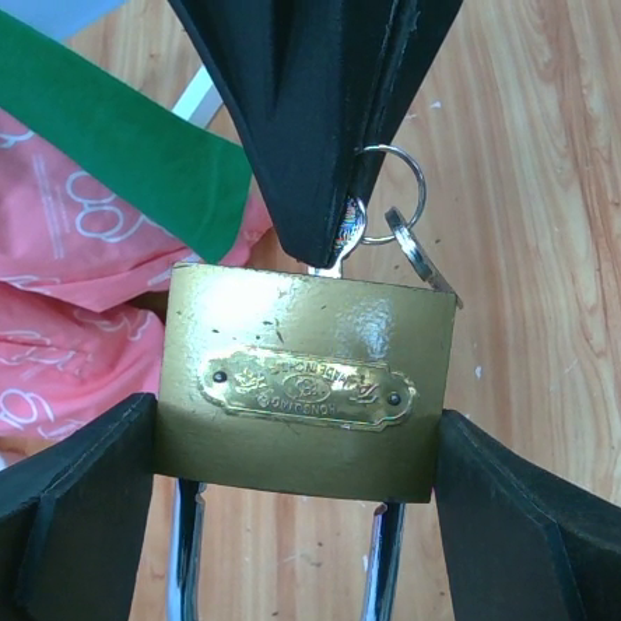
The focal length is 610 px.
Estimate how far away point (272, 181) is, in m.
0.144
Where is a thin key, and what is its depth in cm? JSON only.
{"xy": [442, 283], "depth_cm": 15.4}
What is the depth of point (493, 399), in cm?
33.0
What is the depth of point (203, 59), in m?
0.146
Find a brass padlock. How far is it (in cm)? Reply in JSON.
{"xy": [307, 371], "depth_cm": 13.6}
